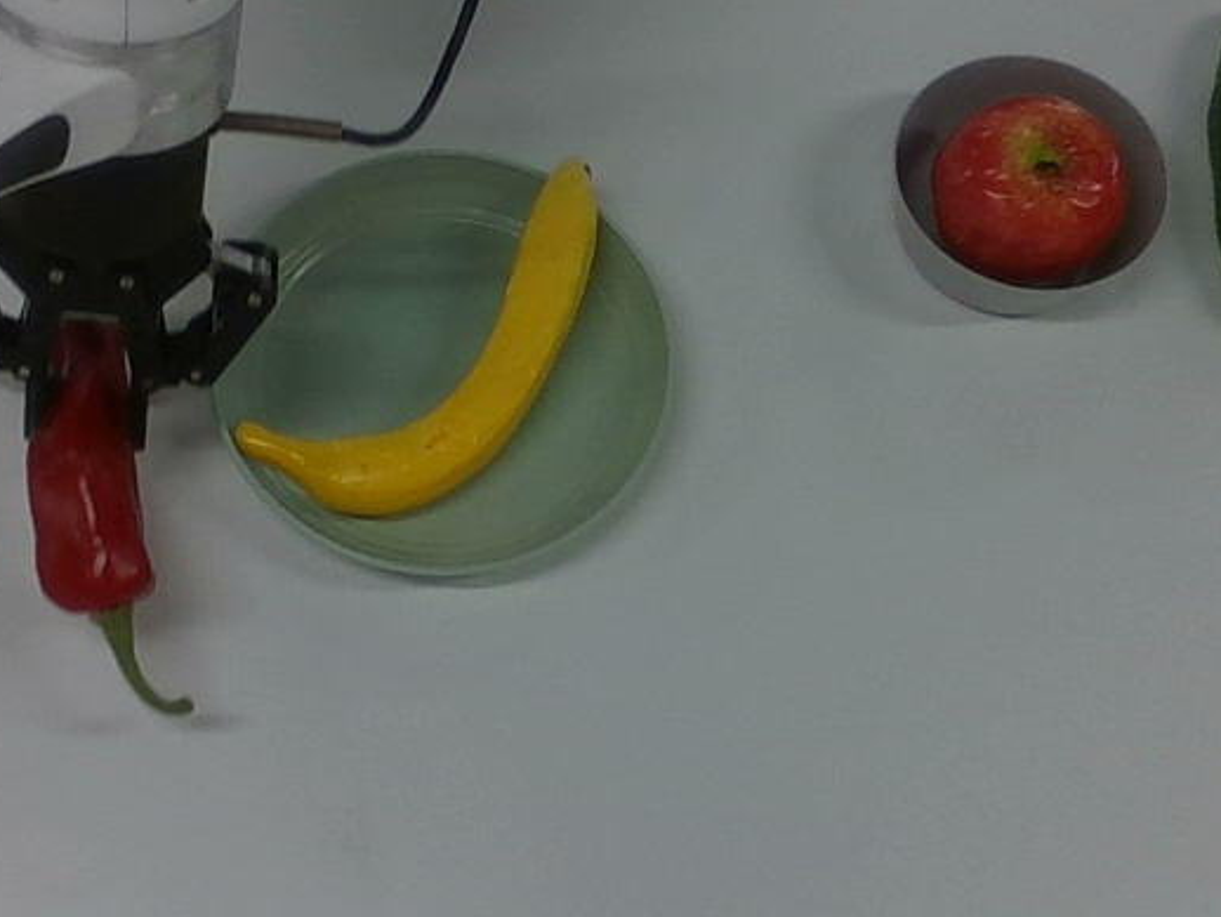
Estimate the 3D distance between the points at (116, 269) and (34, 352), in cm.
5.6
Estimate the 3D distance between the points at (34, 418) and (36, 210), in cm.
13.0
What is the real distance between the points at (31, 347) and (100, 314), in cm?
3.2
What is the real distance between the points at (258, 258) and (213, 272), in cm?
2.0
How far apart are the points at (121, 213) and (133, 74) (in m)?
0.066
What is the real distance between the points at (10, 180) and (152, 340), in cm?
13.8
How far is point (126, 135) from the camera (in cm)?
67.6
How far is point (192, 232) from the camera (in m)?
0.748
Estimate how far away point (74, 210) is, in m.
0.711
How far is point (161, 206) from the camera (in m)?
0.721
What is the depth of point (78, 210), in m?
0.711
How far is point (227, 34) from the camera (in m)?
0.679
